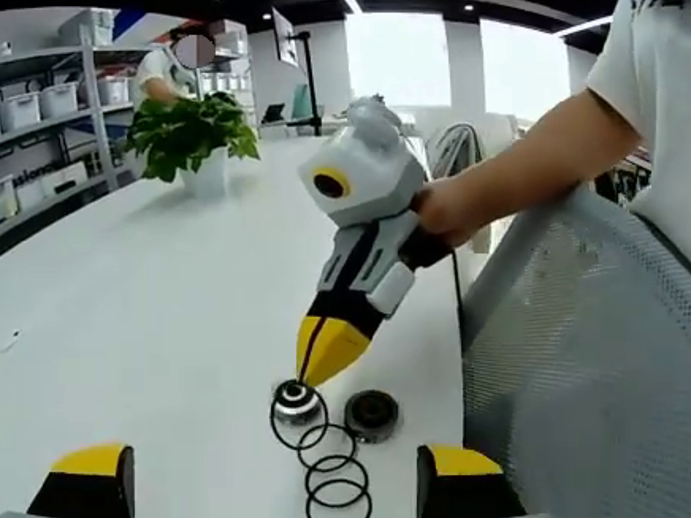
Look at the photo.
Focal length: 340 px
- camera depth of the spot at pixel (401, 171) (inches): 8.6
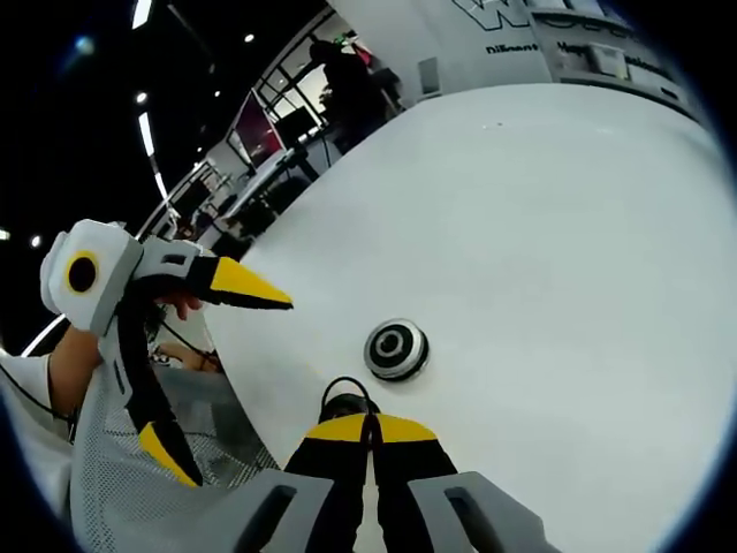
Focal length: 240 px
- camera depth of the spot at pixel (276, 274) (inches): 14.2
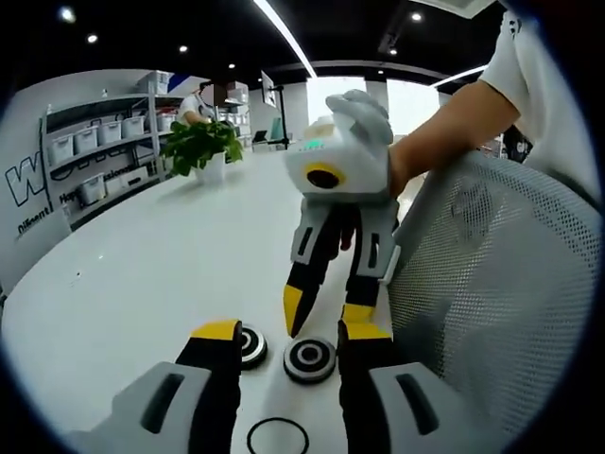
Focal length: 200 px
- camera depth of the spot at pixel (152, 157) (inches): 80.8
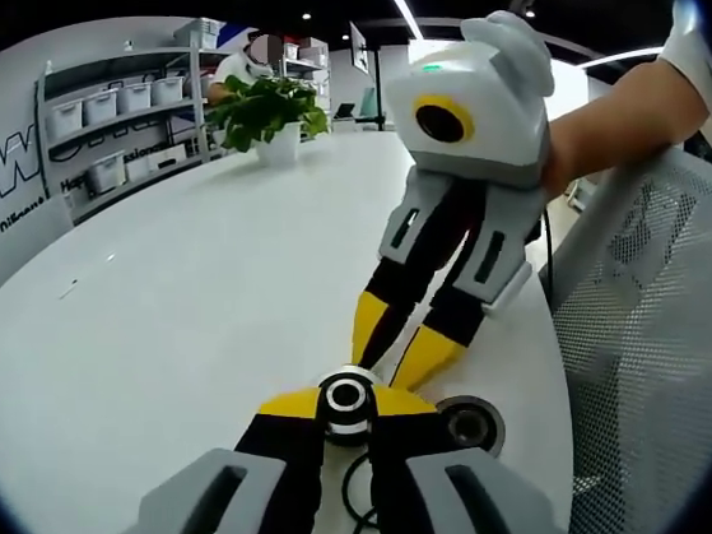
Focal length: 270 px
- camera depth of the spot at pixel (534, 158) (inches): 3.7
